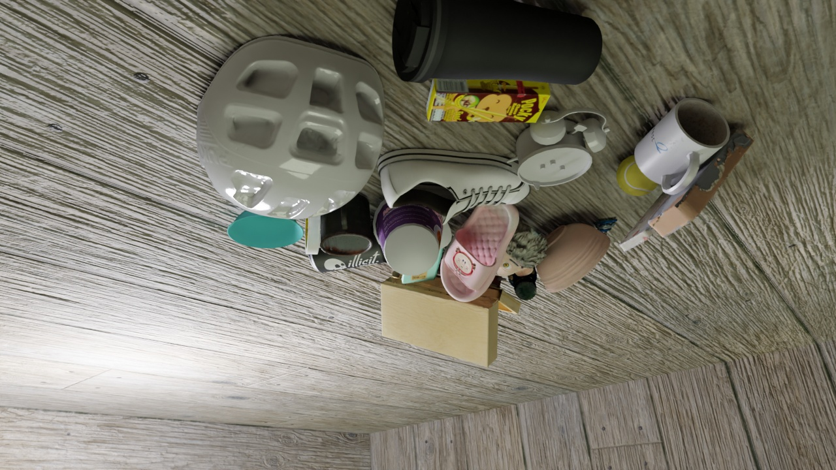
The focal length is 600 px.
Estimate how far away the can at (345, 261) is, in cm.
106.2
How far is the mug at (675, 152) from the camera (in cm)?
83.6
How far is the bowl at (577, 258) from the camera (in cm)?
113.1
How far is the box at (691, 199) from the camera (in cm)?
89.6
